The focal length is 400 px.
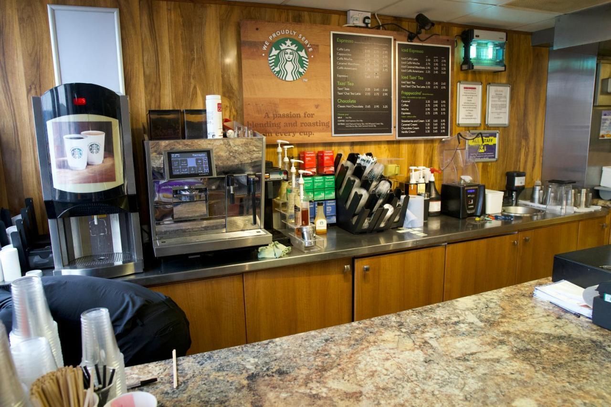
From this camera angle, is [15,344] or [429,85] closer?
[15,344]

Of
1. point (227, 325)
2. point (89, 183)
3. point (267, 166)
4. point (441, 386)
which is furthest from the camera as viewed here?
point (267, 166)

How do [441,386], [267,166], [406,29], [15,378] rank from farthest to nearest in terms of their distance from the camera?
[406,29] > [267,166] > [441,386] > [15,378]

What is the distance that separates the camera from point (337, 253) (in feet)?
7.44

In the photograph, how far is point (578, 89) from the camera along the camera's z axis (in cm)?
355

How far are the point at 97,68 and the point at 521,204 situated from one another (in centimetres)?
342

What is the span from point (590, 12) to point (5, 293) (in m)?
3.32

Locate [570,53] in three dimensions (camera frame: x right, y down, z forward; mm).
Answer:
(2326, -1321, 3537)

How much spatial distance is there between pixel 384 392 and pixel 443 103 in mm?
2754

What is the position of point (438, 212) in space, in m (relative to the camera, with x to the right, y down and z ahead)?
(1.05, 0.07, 3.18)

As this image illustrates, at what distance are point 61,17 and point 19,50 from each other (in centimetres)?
28

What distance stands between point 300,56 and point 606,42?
204 centimetres

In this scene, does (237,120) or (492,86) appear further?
(492,86)

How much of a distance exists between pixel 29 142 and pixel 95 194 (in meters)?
0.77

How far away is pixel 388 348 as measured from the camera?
3.93ft

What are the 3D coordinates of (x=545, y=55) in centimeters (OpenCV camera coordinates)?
(219, -135, 367)

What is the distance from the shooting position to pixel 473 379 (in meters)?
1.05

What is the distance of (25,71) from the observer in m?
2.15

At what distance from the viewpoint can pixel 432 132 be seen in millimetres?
3252

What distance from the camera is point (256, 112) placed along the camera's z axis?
2641 mm

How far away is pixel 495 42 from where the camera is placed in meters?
3.32

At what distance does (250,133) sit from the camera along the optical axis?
230 cm
